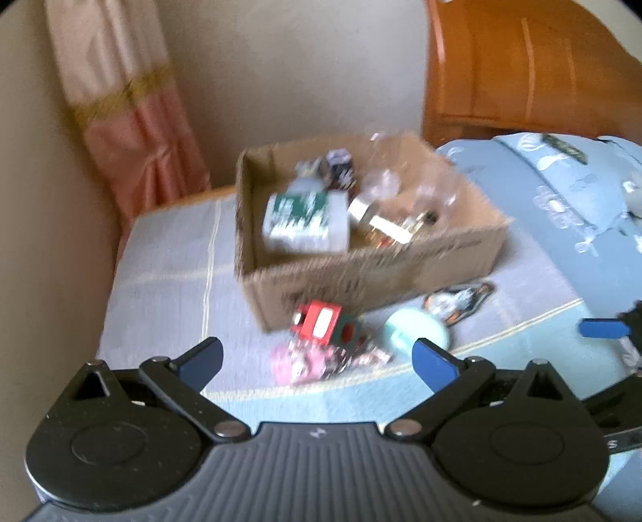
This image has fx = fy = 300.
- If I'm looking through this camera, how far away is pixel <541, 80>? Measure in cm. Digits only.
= 62.4
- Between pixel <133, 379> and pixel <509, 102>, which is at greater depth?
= pixel <509, 102>
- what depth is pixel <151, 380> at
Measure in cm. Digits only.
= 7.8
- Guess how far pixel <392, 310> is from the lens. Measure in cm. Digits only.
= 27.9
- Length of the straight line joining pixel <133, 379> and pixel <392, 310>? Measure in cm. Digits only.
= 23.9
